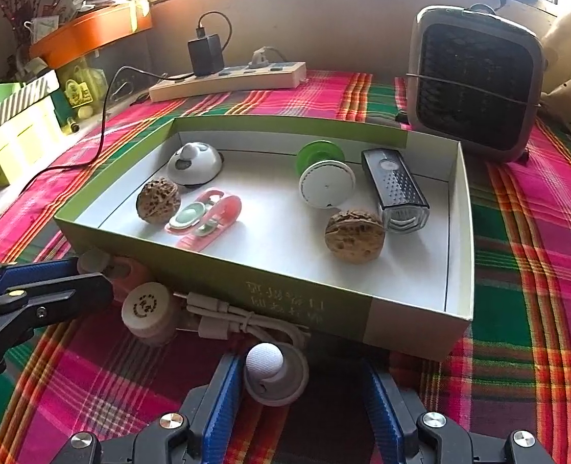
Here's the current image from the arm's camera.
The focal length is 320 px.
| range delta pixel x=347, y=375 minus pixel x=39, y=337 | -27 millimetres. |
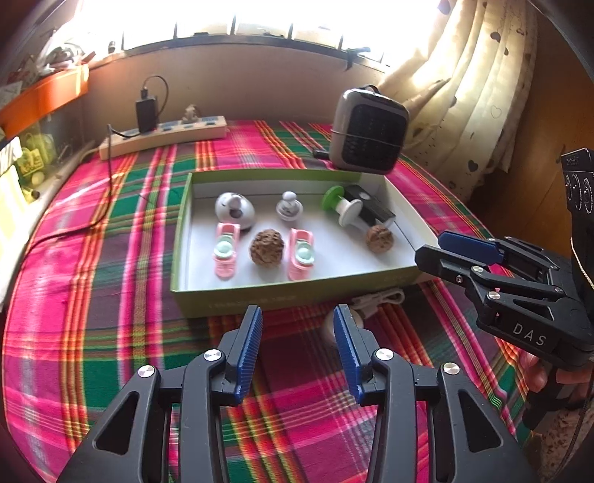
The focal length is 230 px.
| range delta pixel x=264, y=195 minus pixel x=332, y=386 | 118 millimetres. |
